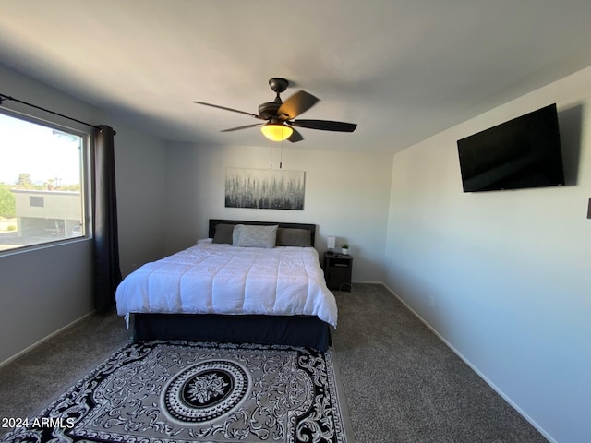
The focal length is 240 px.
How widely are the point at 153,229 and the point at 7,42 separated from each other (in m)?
2.80

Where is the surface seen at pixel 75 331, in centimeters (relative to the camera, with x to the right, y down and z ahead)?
(-226, 113, 243)

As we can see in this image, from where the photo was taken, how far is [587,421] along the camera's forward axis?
4.50 ft

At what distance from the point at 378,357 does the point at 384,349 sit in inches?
7.0

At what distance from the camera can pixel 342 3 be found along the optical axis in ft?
3.60

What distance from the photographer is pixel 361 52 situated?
1.44m

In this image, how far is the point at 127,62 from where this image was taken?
168 cm

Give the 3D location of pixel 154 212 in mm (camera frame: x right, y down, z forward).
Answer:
(-2353, -147, 3971)

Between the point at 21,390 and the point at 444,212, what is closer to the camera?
the point at 21,390

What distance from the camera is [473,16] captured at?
1.13 m

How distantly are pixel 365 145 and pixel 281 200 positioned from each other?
1.67 m

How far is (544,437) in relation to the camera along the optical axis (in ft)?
5.13

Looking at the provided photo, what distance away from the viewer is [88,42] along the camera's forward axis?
1484 millimetres

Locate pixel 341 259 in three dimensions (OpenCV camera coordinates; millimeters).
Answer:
(766, 642, 3980)

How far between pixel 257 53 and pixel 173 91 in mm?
1064

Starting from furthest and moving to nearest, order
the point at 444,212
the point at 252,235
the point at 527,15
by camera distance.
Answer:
the point at 252,235, the point at 444,212, the point at 527,15

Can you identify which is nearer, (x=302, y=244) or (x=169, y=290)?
(x=169, y=290)

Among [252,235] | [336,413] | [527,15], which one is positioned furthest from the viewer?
[252,235]

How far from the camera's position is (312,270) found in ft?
8.58

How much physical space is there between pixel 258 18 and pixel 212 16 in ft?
0.75

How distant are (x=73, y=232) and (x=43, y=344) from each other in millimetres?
1096

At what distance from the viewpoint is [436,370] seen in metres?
2.12

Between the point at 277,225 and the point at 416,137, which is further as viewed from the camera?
the point at 277,225
